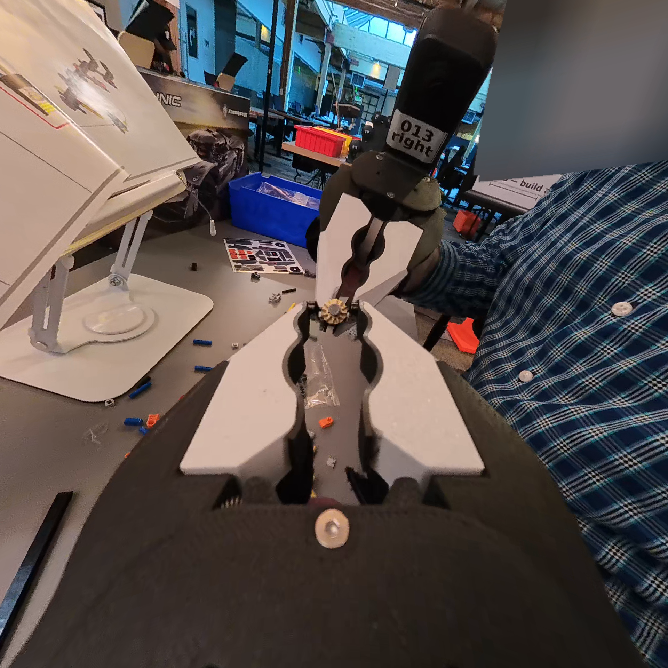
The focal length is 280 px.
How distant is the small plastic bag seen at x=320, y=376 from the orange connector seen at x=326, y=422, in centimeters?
8 centimeters

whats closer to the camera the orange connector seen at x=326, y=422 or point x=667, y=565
Point x=667, y=565

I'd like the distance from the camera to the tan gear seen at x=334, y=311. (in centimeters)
14 centimeters

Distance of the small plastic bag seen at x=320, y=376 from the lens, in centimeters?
39 centimeters

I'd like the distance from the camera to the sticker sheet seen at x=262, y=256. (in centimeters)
63 centimeters

